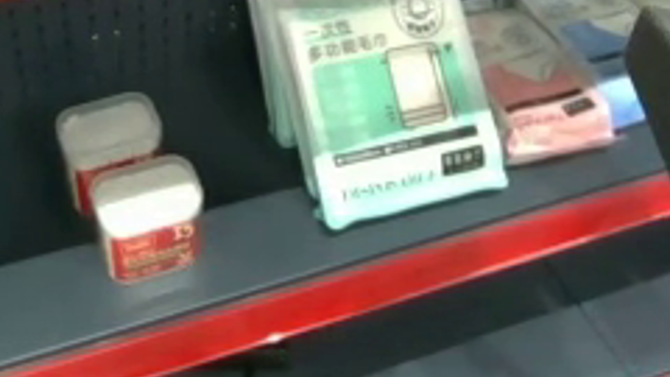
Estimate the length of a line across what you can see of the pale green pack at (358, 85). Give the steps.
True size ≈ 17.5 cm
Edge pixels: (295, 102), (474, 56)
Apparent size = sqrt((474 - 295)^2 + (102 - 56)^2) = 185 px
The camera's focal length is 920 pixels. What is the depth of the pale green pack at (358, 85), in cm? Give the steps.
Distance = focal length * true size / apparent size = 920 * 17.5 / 185 = 87.0 cm
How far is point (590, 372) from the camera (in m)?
1.152
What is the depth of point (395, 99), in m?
0.822
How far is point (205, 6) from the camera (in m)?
0.877
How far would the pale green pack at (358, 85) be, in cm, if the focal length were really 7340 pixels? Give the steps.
Distance = focal length * true size / apparent size = 7340 * 17.5 / 185 = 694.3 cm
